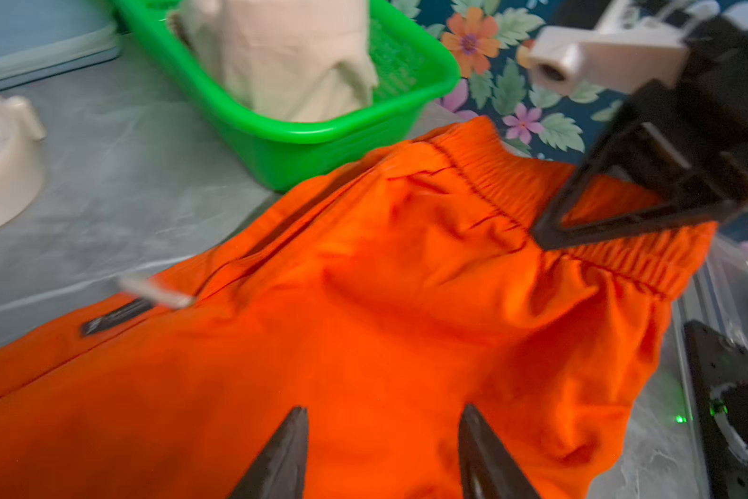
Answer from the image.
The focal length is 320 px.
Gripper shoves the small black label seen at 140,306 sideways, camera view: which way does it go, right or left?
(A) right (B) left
(B) left

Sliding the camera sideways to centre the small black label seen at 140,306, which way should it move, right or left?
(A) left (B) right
(A) left

